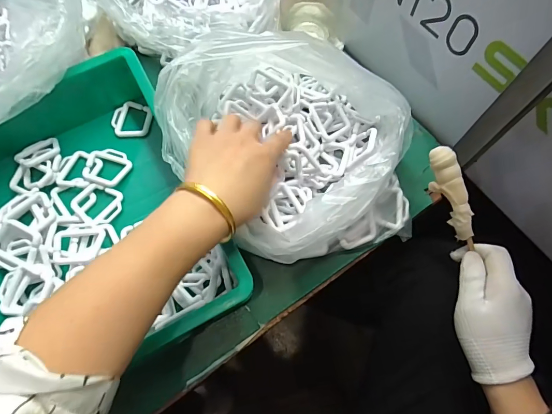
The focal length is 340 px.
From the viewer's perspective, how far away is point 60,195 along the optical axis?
44.1 cm

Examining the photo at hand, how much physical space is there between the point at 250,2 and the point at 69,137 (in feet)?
1.020

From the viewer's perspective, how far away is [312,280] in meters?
0.411

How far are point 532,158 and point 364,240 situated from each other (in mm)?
202

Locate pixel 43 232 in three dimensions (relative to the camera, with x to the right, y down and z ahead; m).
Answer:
(-0.273, 0.030, 0.405)

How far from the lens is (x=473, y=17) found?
0.330 metres

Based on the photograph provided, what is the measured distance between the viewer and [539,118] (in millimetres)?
330

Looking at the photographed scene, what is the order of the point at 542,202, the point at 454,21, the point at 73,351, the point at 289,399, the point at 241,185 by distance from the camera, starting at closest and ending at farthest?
the point at 73,351
the point at 241,185
the point at 454,21
the point at 542,202
the point at 289,399

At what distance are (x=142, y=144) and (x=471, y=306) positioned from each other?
44.2 cm

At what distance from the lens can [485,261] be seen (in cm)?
34.5

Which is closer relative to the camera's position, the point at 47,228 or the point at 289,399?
the point at 47,228

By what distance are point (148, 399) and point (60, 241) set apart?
0.676 feet

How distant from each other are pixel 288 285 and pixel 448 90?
302 millimetres

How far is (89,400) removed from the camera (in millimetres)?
214

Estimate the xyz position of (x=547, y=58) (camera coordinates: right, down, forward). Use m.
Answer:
(0.212, -0.116, 0.263)

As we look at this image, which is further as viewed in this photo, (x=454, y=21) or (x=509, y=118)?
(x=454, y=21)

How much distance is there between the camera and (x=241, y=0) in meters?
0.480

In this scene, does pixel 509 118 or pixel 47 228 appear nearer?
pixel 509 118

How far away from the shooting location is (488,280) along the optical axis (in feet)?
1.101

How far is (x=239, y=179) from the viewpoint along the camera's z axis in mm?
294

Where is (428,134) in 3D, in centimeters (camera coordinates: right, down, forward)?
(20.9, -10.0, 46.3)

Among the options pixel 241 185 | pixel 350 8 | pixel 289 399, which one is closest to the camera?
pixel 241 185

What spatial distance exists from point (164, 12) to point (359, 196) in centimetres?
36.2
